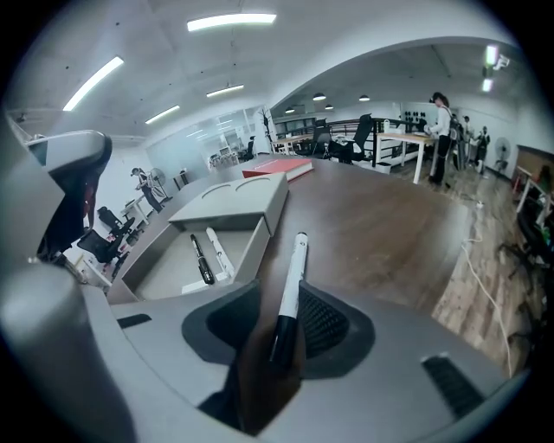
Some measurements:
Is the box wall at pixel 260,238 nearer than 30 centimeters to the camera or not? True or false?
True
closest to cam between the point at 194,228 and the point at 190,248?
The point at 190,248
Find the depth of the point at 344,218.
About 19.6 centimeters
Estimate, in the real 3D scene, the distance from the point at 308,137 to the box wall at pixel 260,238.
About 339.3 centimeters
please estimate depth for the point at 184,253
About 20.1 centimeters
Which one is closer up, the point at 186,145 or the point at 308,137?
The point at 308,137
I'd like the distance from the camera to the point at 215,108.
About 377.6 centimeters
